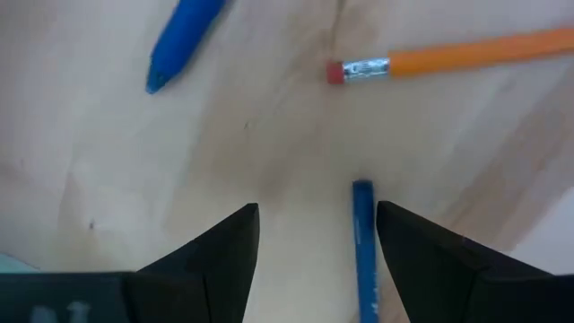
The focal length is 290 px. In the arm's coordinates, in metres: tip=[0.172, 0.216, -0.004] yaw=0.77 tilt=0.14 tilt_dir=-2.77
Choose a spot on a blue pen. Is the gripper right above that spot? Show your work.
Blue pen: pixel (362, 242)
Going straight down, the gripper lands at: (317, 210)
Offset right in the picture ≈ 0.018 m
Offset up in the picture ≈ -0.013 m
Picture right, in the arm's axes = (cos(yaw), sin(yaw)) = (cos(0.77), sin(0.77)) = (0.718, 0.696)
Picture up, in the arm's axes = (-sin(yaw), cos(yaw)) = (-0.696, 0.718)
Move = offset right · picture right + offset up · picture up = 0.018 · (0.718, 0.696) + (-0.013) · (-0.696, 0.718) = (0.022, 0.003) m
Goal = tip + move = (0.172, 0.216) + (0.022, 0.003) = (0.194, 0.219) m
Distance to move = √(0.022² + 0.003²) = 0.022 m
Lined up (within 0.02 m)? 0.022 ≥ 0.02, so no
